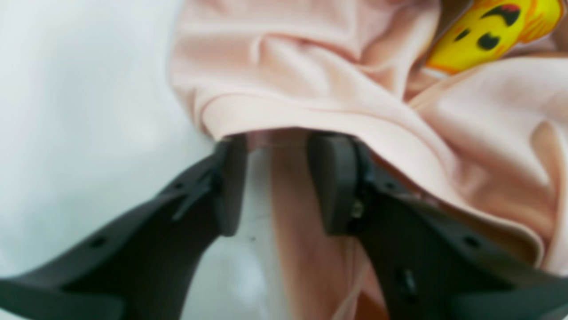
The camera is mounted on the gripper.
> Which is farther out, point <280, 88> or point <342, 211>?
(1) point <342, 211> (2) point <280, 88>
(2)
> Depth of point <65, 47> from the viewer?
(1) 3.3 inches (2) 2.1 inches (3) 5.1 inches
(3)
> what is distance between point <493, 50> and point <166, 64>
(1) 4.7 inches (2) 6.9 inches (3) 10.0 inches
(2)
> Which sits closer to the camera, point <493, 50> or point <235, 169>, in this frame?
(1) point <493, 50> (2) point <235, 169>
(2)
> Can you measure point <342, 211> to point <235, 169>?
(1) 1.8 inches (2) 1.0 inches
(1)
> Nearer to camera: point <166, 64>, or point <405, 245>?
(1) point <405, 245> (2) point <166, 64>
(1)
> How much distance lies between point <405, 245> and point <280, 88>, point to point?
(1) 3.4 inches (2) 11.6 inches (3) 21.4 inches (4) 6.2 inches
(1)
